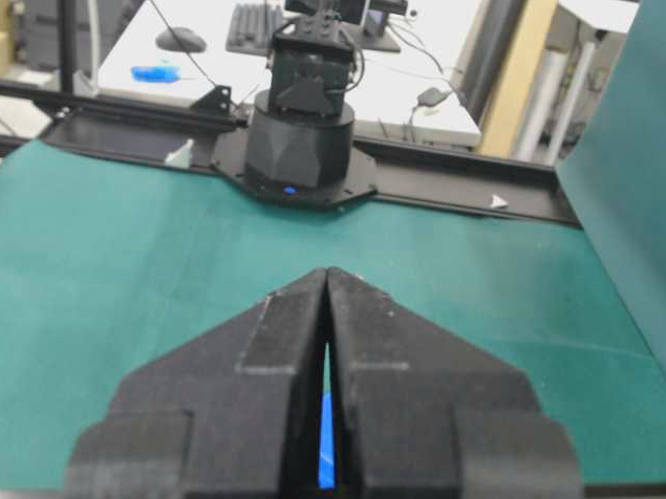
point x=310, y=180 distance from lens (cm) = 80
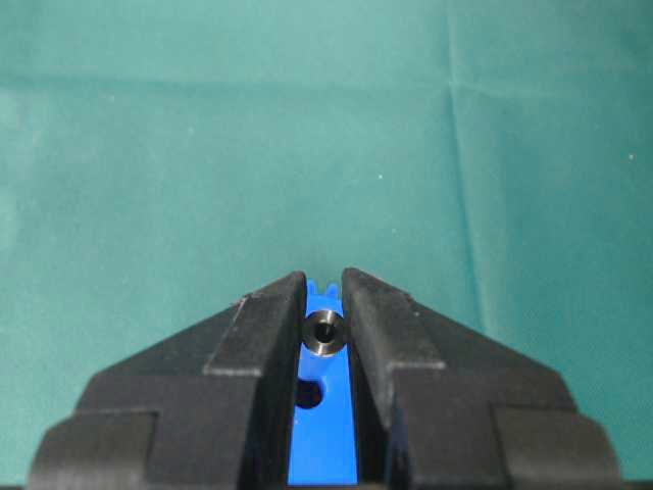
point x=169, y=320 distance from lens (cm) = 28
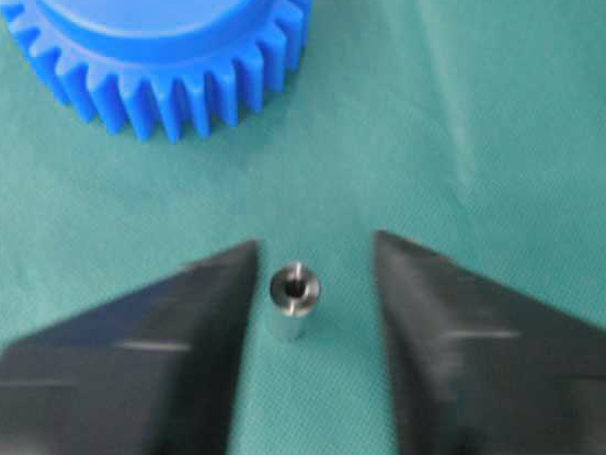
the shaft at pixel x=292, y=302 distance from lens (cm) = 17
